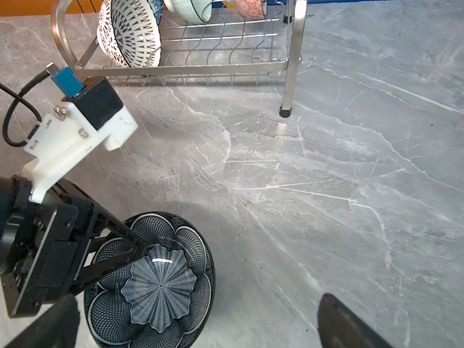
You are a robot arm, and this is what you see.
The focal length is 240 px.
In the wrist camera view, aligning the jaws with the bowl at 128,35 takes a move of 0.116 meters left and 0.097 meters up.
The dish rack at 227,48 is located 0.441 meters from the end effector's fingertips.
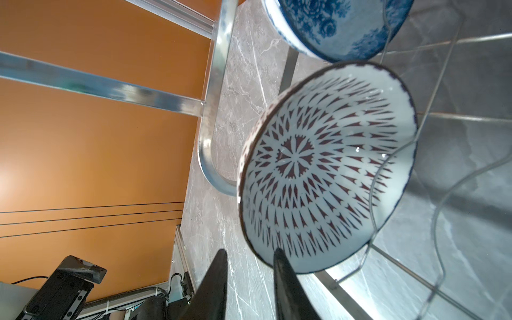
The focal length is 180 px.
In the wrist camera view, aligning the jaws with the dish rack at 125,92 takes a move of 0.081 meters left and 0.071 meters up.
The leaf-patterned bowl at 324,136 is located 0.094 meters from the end effector's fingertips.
